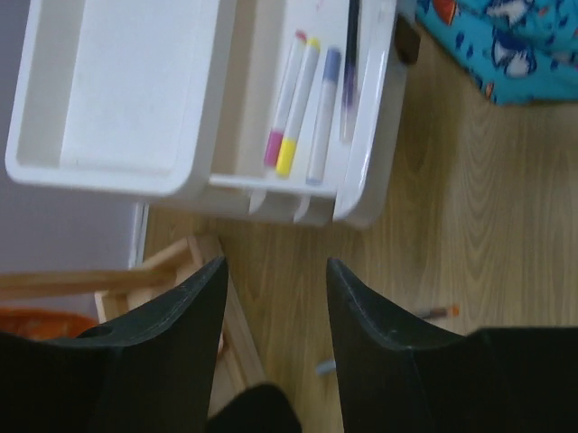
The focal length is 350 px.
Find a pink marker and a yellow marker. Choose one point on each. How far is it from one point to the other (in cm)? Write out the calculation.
Pink marker: at (298, 45), depth ≈ 31.8 cm
Yellow marker: at (287, 149), depth ≈ 31.1 cm
Offset across the image ≈ 9.6 cm
Depth offset = 31.8 - 31.1 = 0.7 cm
Straight-line distance = sqrt(offset across the image^2 + depth offset^2) = sqrt(9.6^2 + 0.7^2) = 9.6 cm
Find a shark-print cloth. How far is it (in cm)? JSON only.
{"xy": [517, 45], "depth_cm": 36.4}
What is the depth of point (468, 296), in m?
0.384
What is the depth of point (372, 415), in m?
0.070
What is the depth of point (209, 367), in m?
0.115
